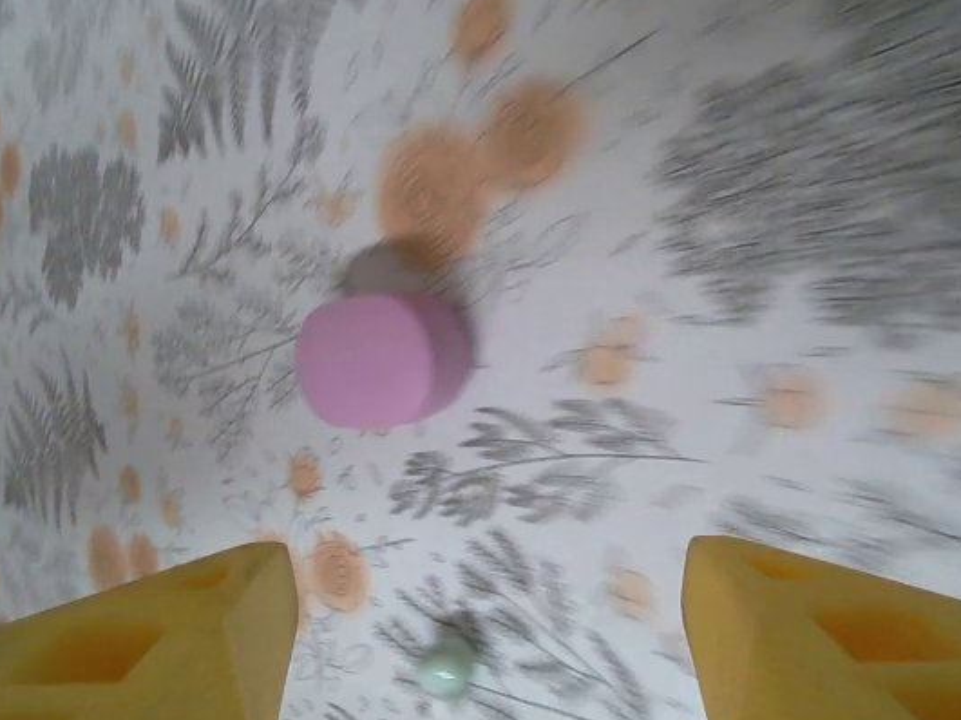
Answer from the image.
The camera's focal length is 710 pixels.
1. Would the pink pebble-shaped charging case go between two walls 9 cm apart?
yes
